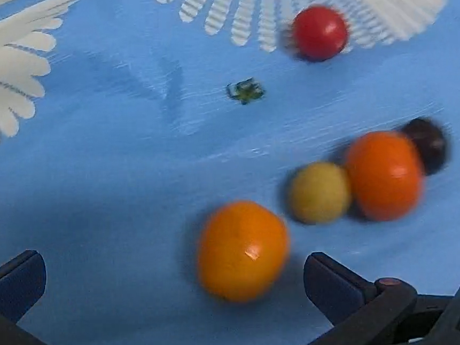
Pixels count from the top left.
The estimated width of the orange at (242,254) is 3.5 cm.
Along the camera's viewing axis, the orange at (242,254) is 14.4 cm out.
